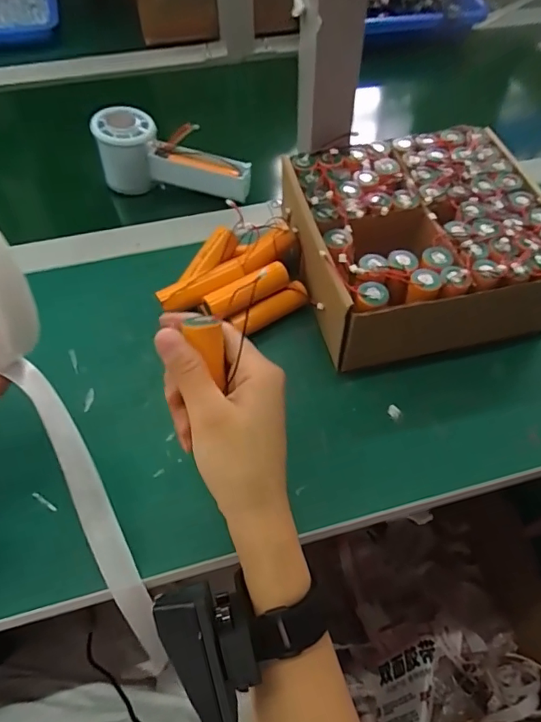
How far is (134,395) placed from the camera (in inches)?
14.92

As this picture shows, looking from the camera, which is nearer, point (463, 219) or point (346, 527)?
point (346, 527)

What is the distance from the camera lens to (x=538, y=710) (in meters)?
0.604

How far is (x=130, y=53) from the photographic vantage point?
70.8 centimetres

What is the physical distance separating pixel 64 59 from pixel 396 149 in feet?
1.639

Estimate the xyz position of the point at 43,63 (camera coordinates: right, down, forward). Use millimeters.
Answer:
(-290, -372, 692)

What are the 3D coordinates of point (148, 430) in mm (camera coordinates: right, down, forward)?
(-90, 55, 359)

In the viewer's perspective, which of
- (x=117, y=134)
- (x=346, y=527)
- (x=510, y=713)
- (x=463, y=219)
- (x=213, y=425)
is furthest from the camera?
(x=510, y=713)

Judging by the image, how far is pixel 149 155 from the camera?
50.2cm

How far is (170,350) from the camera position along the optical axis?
25.2 cm

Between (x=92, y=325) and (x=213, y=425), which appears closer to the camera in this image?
(x=213, y=425)

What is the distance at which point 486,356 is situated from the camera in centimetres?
39.4

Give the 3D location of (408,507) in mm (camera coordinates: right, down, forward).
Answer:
(96, 104, 319)

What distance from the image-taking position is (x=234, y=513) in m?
0.233

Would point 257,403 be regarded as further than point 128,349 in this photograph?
No

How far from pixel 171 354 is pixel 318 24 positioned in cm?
27.8

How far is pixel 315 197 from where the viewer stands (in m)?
0.393

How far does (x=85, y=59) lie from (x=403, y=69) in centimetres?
43.5

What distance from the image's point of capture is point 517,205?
38.9cm

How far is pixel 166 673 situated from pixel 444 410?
34.2 centimetres

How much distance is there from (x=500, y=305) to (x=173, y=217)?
31.9 cm

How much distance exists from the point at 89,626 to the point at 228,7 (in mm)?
752

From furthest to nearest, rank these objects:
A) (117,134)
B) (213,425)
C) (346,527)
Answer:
1. (117,134)
2. (346,527)
3. (213,425)
